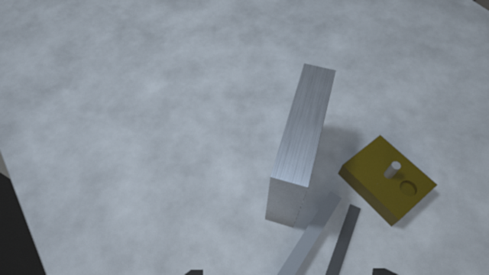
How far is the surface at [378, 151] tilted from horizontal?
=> 0°
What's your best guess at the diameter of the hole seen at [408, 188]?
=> 0.02 meters
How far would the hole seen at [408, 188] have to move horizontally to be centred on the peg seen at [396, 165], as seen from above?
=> 0.03 meters
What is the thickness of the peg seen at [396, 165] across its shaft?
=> 0.01 meters
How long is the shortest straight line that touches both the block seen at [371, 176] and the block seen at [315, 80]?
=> 0.04 meters
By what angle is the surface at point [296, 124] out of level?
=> 0°
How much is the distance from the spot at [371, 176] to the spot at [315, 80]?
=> 0.15 meters
